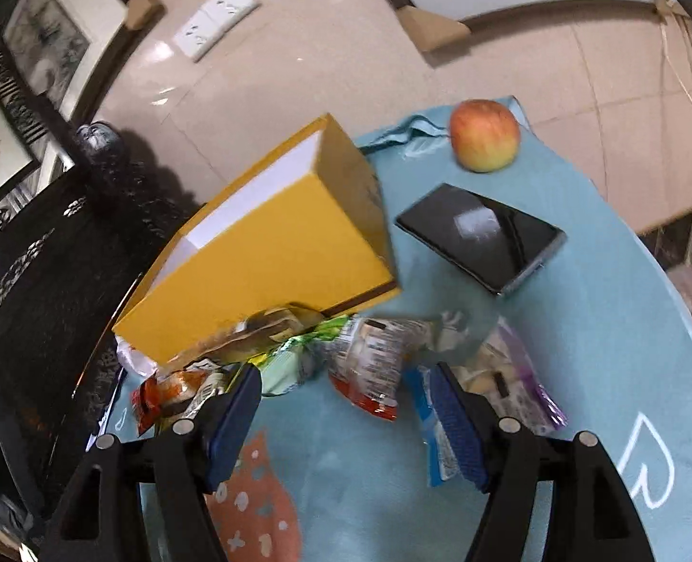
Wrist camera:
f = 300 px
<question>distance from camera to the spot at (229, 137)?</question>
<answer>50.9 cm</answer>
<question>Along the viewing direction, how far away is the spot at (220, 117)?</question>
<answer>47.8 cm</answer>
<question>In this picture, how far from the camera is the spot at (163, 324)?</question>
<answer>25.8 cm</answer>
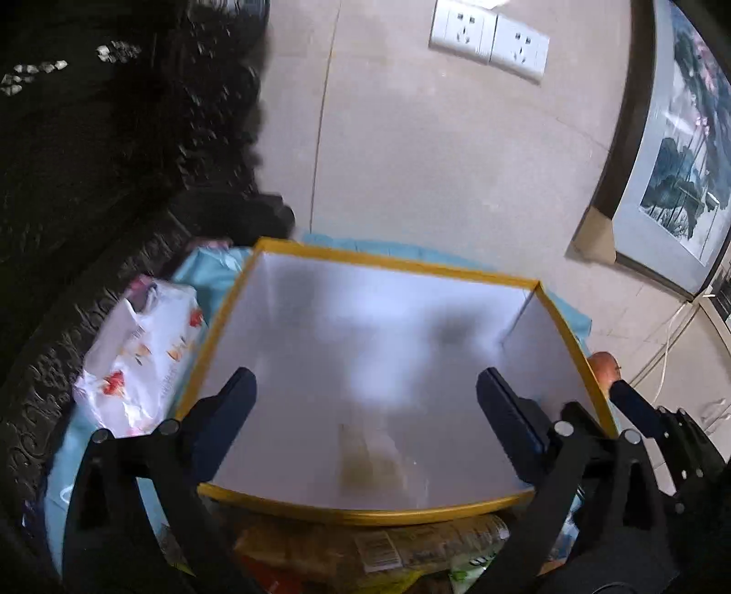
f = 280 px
<question>distance from camera to the spot at (462, 60)?</question>
<answer>26.9 cm</answer>
<question>Along the viewing direction, how far away is the spot at (267, 357)?</question>
<answer>29.9 cm</answer>
<question>In this picture, how far from the camera is the spot at (367, 515)?</question>
<answer>10.2 cm</answer>
